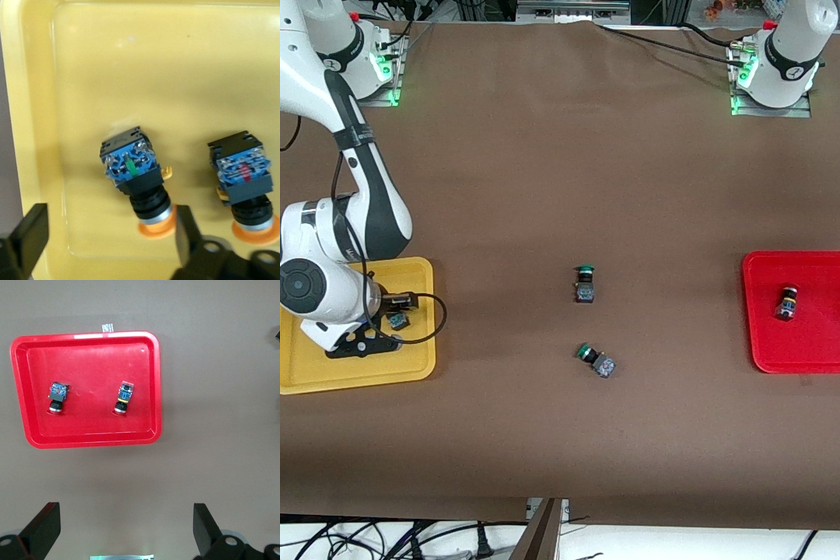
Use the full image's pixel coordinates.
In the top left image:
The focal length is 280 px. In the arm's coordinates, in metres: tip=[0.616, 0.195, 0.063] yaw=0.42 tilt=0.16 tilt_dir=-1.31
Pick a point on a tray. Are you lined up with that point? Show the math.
Tray: pixel (30, 84)
Spot straight below the gripper: (117, 185)
Offset right in the picture ≈ -0.057 m
Offset up in the picture ≈ 0.071 m
Picture right, in the arm's axes = (cos(yaw), sin(yaw)) = (cos(0.42), sin(0.42)) = (0.913, 0.408)
Picture up, in the arm's axes = (-sin(yaw), cos(yaw)) = (-0.408, 0.913)
Move = offset right · picture right + offset up · picture up = -0.057 · (0.913, 0.408) + 0.071 · (-0.408, 0.913) = (-0.081, 0.042) m
Target = tip + move = (0.616, 0.195) + (-0.081, 0.042) = (0.535, 0.237) m
Length of the move = √((-0.081)² + 0.042²) = 0.091 m
Lined up (within 0.02 m)? 0.091 ≥ 0.02, so no
